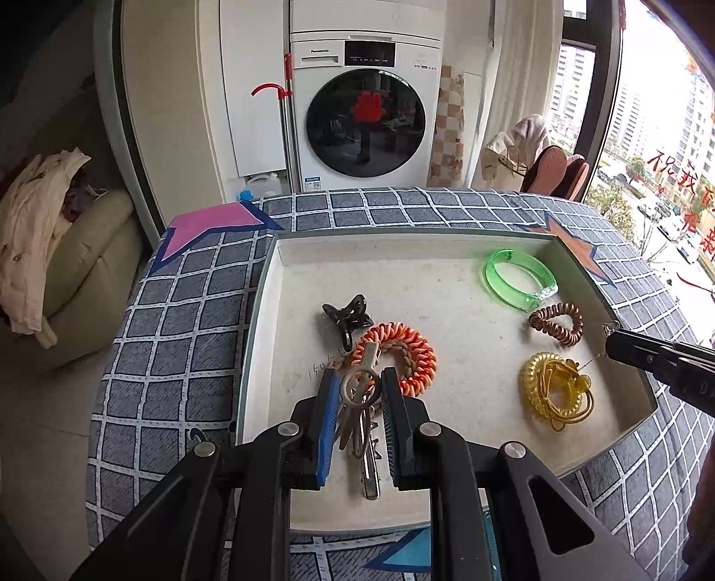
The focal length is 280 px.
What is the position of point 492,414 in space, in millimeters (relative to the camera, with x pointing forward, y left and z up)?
(152, -84, -70)

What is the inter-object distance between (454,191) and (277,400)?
0.346m

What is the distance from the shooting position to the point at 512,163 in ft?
2.479

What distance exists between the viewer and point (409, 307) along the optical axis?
210mm

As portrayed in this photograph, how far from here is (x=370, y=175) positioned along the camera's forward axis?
1120mm

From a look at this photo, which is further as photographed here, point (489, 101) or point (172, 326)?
point (489, 101)

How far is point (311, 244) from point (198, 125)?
0.735 metres

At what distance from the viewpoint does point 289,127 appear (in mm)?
744

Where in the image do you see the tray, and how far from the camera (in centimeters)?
(264, 340), 17.1 centimeters

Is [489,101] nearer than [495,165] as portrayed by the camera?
No

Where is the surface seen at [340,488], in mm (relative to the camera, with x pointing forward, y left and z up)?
(126, 11, -99)

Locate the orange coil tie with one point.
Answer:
(402, 353)

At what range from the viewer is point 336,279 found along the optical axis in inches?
9.00

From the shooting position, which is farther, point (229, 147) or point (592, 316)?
point (229, 147)

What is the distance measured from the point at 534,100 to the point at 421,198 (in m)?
0.957

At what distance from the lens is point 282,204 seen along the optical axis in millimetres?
314

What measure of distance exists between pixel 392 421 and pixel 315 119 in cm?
112.3

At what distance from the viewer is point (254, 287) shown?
0.227 meters

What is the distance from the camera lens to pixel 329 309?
192mm
